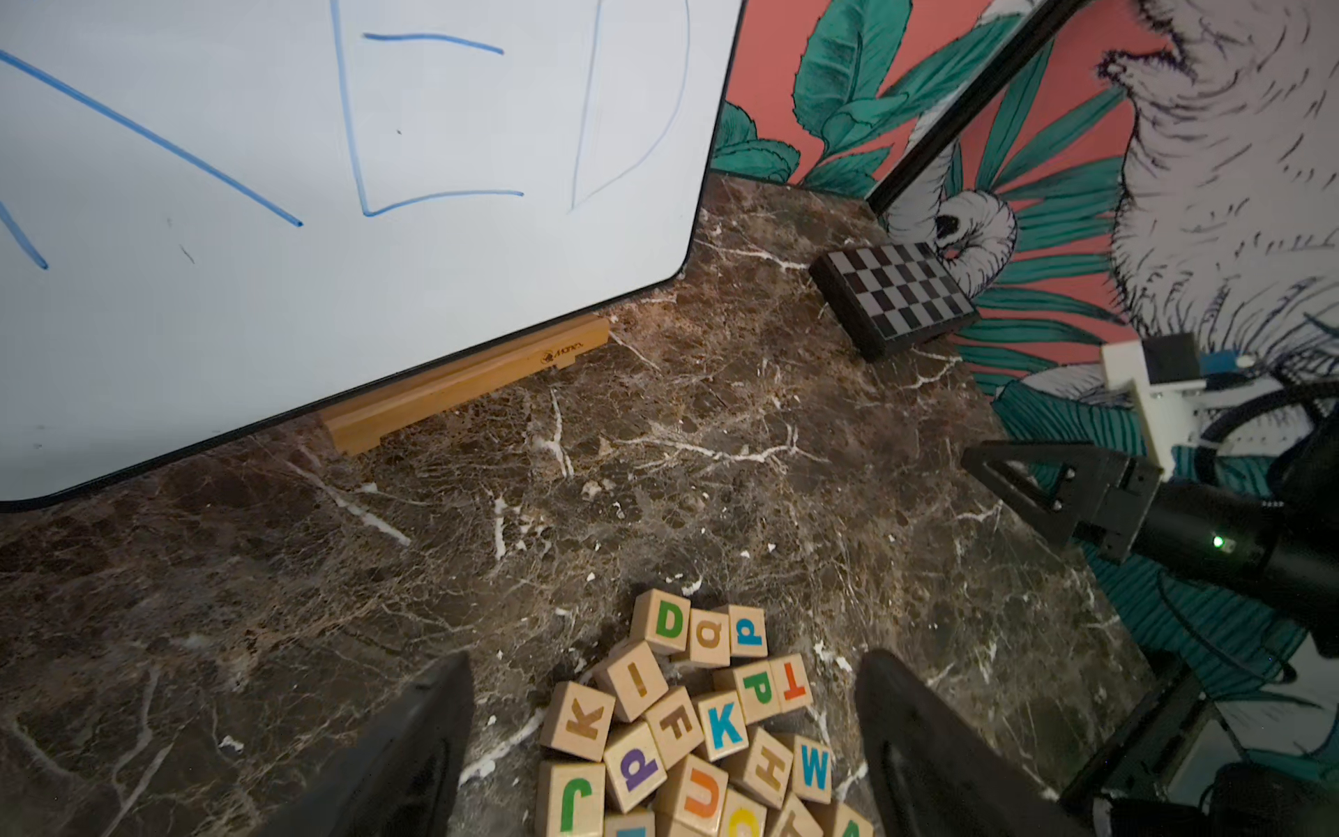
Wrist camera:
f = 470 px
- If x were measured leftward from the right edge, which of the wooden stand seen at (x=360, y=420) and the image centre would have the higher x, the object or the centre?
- the object
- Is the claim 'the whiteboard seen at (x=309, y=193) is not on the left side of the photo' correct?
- no
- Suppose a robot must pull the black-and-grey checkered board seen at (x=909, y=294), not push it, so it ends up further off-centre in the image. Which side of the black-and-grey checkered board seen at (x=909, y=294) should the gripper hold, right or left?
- right
